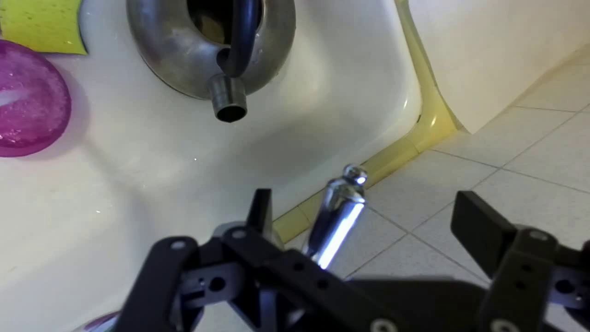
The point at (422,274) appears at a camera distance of 256 mm.
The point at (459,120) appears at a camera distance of 398 mm.
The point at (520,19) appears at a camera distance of 402 mm.
